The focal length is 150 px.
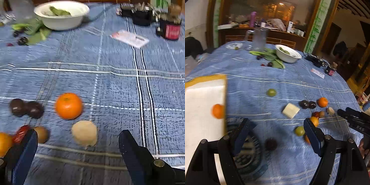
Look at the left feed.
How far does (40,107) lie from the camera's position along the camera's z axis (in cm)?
20.1

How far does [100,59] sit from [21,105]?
16.6 cm

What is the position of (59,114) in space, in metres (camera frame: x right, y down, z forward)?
(-0.041, 0.027, 0.190)

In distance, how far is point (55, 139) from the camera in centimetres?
18.1

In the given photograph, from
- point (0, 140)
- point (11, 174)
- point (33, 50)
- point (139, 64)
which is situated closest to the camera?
point (11, 174)

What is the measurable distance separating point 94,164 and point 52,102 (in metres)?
0.111

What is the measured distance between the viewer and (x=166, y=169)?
0.220 ft

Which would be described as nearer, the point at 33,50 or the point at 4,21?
the point at 33,50

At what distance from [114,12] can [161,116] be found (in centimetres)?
40.9

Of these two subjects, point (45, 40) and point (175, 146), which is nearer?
point (175, 146)

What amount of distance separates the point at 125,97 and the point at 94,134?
0.082 metres

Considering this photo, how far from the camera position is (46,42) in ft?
1.119

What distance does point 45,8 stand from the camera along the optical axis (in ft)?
1.283

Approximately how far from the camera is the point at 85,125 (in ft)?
0.578

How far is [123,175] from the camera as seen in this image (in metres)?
0.147

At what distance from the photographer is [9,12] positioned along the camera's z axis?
59.7 centimetres

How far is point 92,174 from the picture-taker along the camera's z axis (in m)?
0.150

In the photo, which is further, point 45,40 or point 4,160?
point 45,40

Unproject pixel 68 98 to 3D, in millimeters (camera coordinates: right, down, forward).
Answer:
(-30, 8, 191)

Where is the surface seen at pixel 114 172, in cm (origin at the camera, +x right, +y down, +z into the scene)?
(2.6, 8.7, 15.0)

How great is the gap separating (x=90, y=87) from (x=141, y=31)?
239mm

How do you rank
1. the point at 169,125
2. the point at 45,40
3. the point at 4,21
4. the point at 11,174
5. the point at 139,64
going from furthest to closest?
the point at 4,21
the point at 45,40
the point at 139,64
the point at 169,125
the point at 11,174

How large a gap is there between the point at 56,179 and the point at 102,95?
133 mm
